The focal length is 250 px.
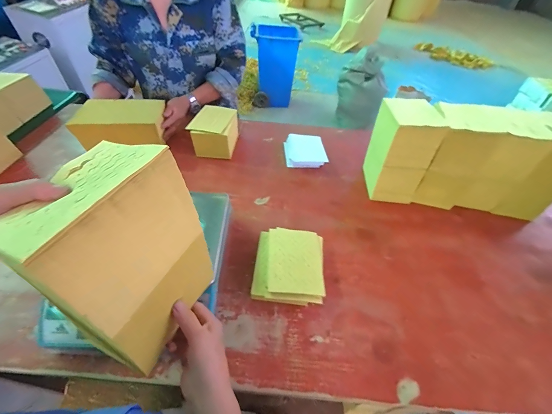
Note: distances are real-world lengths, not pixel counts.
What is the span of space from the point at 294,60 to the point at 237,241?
244.1 centimetres

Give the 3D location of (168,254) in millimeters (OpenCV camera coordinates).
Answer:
(-134, 60, 313)

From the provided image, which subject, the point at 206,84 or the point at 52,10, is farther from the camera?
the point at 52,10

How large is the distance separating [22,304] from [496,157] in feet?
3.542

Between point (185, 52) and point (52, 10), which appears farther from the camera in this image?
point (52, 10)

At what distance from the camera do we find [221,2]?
0.847m

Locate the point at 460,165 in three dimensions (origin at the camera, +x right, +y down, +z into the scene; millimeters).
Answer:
(469, -106, 639)

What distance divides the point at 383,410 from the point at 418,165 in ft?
2.372

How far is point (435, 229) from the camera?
26.83 inches

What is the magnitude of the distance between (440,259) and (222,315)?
1.744ft

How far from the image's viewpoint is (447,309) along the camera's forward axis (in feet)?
1.751

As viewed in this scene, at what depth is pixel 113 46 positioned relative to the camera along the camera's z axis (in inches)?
34.91

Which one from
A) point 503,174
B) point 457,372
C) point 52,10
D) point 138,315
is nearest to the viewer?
point 138,315

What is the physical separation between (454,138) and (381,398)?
1.869ft

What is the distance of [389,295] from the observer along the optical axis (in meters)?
0.549

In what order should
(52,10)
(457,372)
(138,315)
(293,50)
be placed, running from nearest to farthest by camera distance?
(138,315), (457,372), (52,10), (293,50)

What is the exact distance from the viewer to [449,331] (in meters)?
0.504

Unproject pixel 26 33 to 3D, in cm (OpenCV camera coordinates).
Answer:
(-151.7, -105.7, 152.7)

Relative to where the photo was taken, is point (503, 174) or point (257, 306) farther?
point (503, 174)

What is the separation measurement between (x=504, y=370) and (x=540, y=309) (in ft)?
0.595

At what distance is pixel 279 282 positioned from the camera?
50.7 cm

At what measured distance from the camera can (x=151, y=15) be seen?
80.9 centimetres

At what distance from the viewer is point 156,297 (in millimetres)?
311
